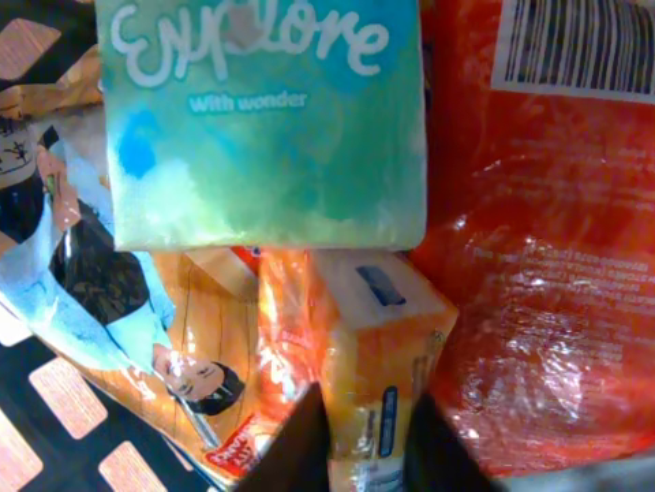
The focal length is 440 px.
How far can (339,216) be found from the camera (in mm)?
69

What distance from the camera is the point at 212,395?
12.2cm

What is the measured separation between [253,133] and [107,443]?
0.13 m

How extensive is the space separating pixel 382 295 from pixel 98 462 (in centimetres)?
12.3

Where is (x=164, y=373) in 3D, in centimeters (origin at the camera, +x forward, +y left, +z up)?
(11.7, 4.1, -3.3)

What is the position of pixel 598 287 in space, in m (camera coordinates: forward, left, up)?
(0.074, -0.048, -0.007)

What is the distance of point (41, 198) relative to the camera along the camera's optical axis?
11.1 centimetres

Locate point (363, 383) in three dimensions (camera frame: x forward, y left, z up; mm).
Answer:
(71, -6, -22)

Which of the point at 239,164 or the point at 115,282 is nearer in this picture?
the point at 239,164

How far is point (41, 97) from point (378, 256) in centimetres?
9.2

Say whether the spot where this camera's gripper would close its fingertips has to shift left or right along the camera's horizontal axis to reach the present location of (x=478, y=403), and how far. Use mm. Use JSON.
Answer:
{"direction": "right", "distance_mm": 22}

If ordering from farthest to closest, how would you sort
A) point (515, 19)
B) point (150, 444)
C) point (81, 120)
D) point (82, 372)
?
point (150, 444) > point (82, 372) > point (81, 120) > point (515, 19)

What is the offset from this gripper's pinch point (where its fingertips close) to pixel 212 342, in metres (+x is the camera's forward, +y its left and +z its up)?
(0.021, 0.038, 0.010)

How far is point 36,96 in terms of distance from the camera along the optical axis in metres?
0.12

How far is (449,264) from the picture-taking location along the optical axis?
0.08 m

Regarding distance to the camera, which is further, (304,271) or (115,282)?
(115,282)

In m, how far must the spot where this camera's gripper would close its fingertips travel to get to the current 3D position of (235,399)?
0.05

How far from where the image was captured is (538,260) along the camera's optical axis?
2.92 inches

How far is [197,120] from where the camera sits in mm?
70

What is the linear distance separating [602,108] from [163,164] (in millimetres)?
70

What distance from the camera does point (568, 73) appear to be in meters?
0.07

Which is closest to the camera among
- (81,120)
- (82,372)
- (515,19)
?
(515,19)

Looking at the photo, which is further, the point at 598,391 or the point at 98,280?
the point at 98,280

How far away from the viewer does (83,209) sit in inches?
4.11

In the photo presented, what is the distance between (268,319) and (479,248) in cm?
4.7

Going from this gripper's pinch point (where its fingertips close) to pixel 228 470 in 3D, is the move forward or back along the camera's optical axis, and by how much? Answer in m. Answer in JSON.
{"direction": "forward", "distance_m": 0.044}
